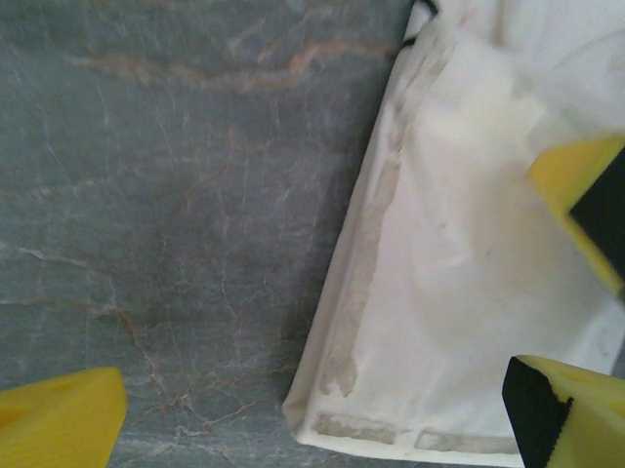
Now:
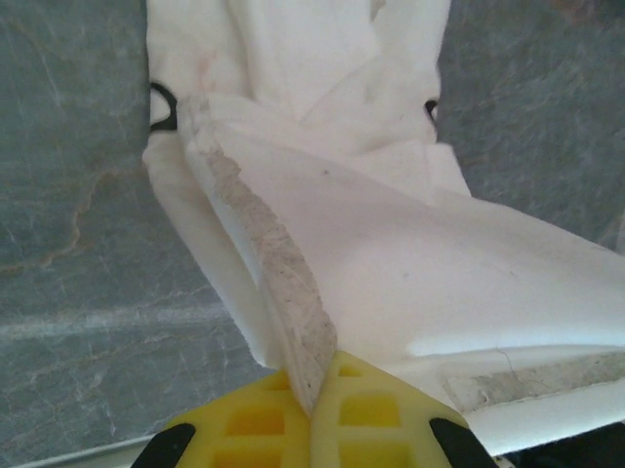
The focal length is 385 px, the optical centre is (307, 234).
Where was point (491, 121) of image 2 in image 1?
out of view
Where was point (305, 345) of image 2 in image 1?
moved
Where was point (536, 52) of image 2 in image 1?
out of view
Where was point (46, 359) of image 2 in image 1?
out of view
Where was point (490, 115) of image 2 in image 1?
out of view
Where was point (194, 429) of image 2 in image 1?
on the gripper
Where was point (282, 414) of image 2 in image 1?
on the gripper
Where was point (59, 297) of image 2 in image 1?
out of view
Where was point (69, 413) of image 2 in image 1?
out of view
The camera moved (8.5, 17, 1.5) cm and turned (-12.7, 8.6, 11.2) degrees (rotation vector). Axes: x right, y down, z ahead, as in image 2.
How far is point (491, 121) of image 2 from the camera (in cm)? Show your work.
Match in image 1: out of view, so can't triangulate
Estimated depth ≈ 34.6 cm
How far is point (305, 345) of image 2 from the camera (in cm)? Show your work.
Match in image 1: it moved, so can't triangulate
Estimated depth ≈ 8.2 cm
